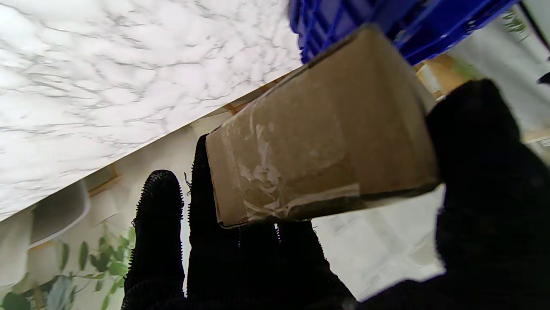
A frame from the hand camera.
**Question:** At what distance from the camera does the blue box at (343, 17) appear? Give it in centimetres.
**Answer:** 19.2 centimetres

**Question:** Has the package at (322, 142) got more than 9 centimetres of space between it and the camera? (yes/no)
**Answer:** No

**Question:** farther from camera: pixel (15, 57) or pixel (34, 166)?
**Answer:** Pixel (34, 166)

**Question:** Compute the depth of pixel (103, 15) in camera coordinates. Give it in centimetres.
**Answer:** 19.9 centimetres

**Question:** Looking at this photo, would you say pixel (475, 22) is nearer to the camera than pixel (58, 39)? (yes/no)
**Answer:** No

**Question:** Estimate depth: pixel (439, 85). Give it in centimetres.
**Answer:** 85.4 centimetres

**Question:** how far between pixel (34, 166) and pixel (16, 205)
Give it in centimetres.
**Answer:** 16.8 centimetres

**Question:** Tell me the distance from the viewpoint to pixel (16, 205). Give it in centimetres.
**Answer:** 43.5 centimetres

